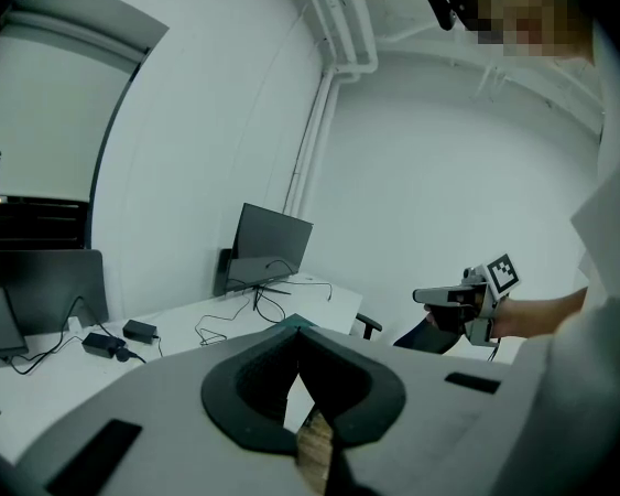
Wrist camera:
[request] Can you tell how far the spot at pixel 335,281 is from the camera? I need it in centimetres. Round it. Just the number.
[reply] 152
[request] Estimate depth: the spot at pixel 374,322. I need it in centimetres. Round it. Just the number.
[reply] 125
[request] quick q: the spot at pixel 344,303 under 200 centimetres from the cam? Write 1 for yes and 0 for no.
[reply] 1
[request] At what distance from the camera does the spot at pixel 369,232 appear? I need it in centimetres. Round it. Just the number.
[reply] 141
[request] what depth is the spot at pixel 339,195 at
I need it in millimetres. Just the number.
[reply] 1472
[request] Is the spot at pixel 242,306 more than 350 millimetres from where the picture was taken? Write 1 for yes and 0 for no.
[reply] 1
